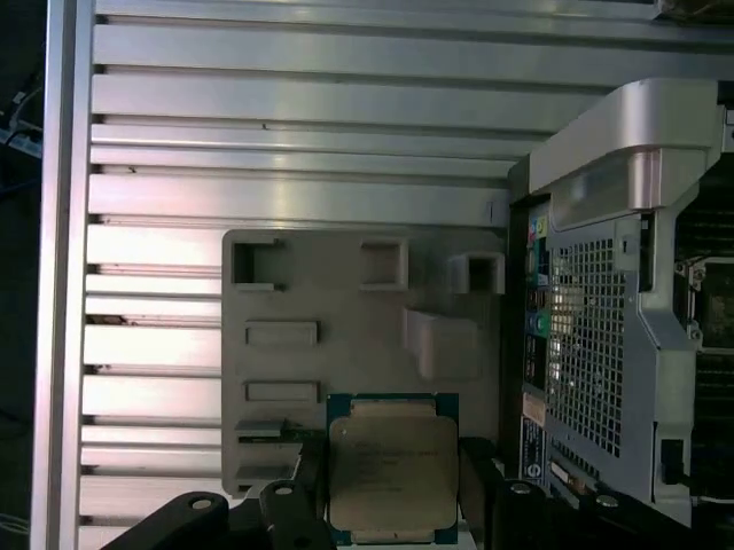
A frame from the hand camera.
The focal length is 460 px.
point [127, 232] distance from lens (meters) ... 0.355
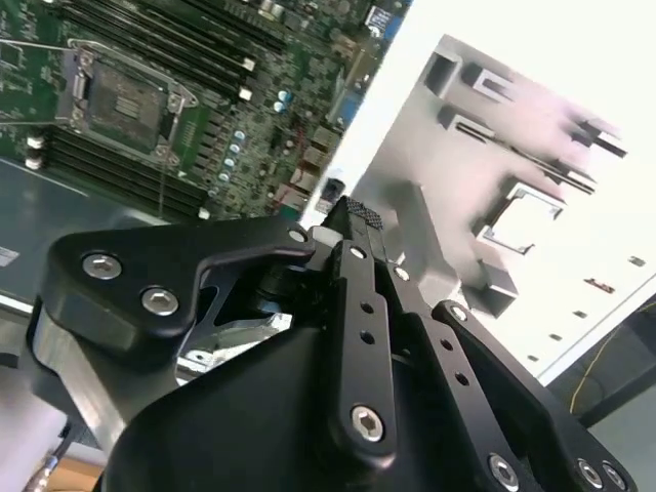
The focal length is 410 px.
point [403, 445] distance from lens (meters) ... 0.072
